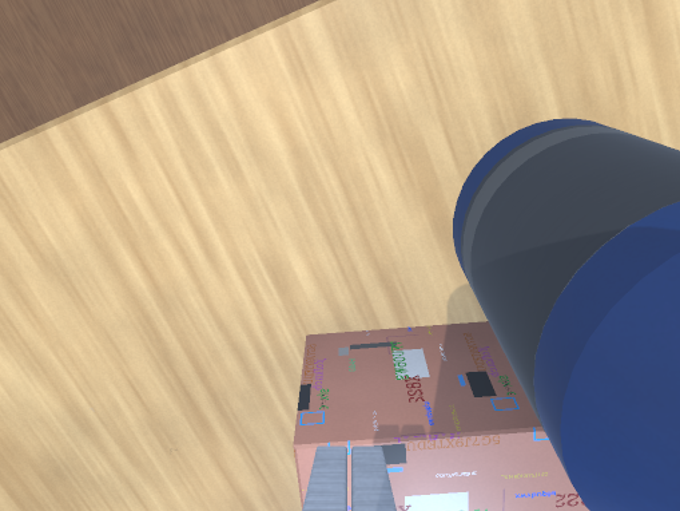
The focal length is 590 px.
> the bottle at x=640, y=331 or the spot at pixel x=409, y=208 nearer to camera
Closer: the bottle at x=640, y=331
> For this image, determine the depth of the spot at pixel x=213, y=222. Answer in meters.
The camera is 0.197 m from the spot at pixel x=213, y=222.
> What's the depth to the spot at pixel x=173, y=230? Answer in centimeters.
19.8 cm from the camera.
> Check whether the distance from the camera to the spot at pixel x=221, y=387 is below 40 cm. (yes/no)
yes
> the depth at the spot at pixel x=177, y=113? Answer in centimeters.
Looks like 18.4 cm.
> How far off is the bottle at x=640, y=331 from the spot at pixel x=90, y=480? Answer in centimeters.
approx 21.9 cm
